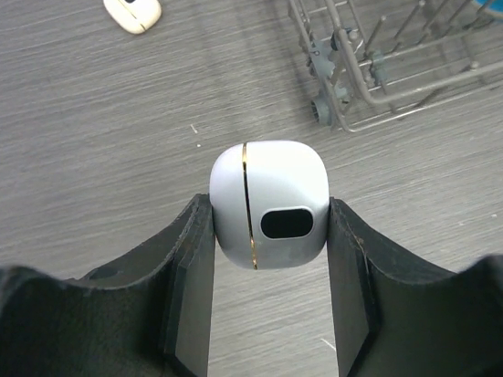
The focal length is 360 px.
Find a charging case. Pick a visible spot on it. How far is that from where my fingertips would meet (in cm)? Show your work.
Where the fingertips would meet: at (273, 203), depth ≈ 14.9 cm
Charging case: at (271, 190), depth ≈ 12.3 cm
Ahead = object depth - fingertip depth = 12.3 - 14.9 = -2.6 cm
Right of the fingertips ≈ 0.0 cm
Down from the fingertips ≈ -0.8 cm
Total distance = √(ahead² + right² + down²) = √((-2.6)² + 0.0² + (-0.8)²) = 2.7 cm
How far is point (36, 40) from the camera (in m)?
0.36
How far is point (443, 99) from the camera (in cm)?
25.6
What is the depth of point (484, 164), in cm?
35.2
